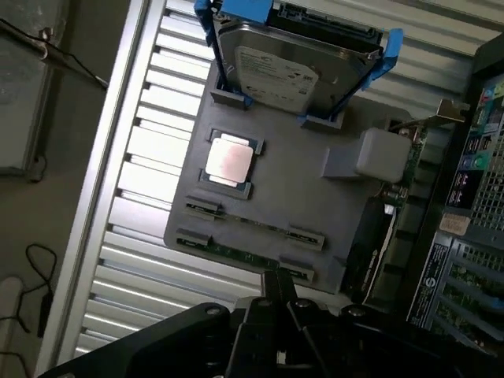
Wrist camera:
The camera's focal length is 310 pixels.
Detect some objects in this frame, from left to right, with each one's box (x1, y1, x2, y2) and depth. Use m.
1. black cable: [0, 243, 57, 334], 1.228 m
2. gray plastic tray: [165, 67, 410, 292], 0.326 m
3. gray plastic block: [175, 228, 210, 246], 0.309 m
4. green RAM stick: [176, 238, 313, 281], 0.315 m
5. gray plastic block: [186, 196, 220, 220], 0.306 m
6. gray plastic block: [198, 169, 252, 199], 0.317 m
7. silver CPU processor: [205, 134, 254, 187], 0.312 m
8. gray plastic block: [206, 125, 264, 155], 0.316 m
9. gray plastic block: [210, 88, 246, 110], 0.294 m
10. silver CPU processor: [213, 12, 382, 117], 0.210 m
11. gray plastic block: [279, 256, 316, 283], 0.317 m
12. gray plastic block: [288, 225, 325, 251], 0.307 m
13. gray plastic block: [301, 110, 344, 134], 0.294 m
14. gray plastic block: [323, 128, 411, 183], 0.186 m
15. black computer case: [395, 35, 504, 355], 0.295 m

